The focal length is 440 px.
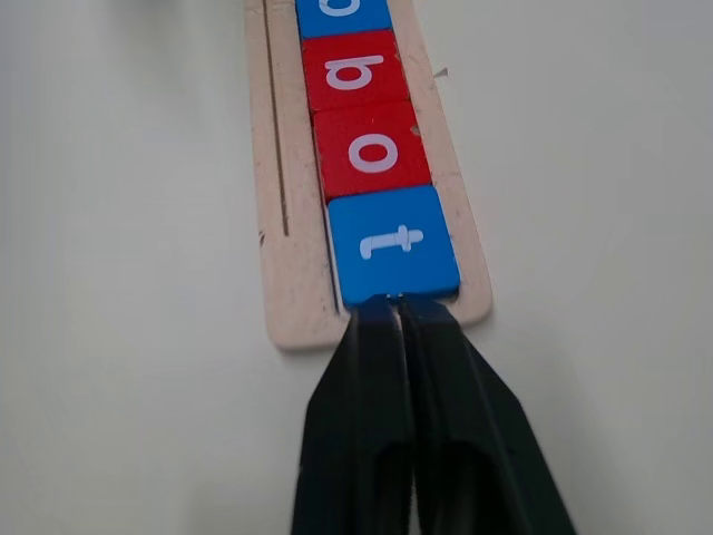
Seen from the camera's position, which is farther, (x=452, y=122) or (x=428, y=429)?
(x=452, y=122)

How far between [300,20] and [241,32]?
0.086 feet

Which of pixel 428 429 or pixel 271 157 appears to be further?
pixel 271 157

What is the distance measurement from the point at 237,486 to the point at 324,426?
0.060 meters

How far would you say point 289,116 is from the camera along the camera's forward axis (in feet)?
0.461

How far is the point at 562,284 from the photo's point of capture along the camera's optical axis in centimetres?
12.7

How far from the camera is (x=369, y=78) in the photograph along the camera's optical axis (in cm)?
14.3

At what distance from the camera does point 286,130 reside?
0.138 metres

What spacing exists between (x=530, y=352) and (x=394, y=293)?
1.65 inches

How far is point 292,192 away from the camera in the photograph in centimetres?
12.9

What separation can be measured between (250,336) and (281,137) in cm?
6.2

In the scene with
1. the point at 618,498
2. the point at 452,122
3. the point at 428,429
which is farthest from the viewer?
the point at 452,122

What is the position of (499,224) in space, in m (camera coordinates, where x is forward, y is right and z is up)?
(0.134, 0.045, 0.013)

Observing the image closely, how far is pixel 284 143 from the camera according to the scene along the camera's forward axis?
0.447 feet

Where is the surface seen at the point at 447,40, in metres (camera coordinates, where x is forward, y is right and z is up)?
(0.164, 0.036, 0.085)

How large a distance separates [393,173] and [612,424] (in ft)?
0.294

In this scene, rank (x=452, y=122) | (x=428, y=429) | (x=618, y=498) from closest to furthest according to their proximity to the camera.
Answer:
(x=428, y=429)
(x=618, y=498)
(x=452, y=122)

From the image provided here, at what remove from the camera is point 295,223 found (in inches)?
4.92

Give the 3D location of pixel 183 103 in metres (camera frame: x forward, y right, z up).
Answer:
(0.156, -0.060, 0.059)

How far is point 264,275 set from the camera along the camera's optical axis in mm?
121

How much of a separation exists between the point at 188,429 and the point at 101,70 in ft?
0.446

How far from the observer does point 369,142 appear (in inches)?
5.22

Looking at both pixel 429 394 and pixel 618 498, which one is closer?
pixel 429 394
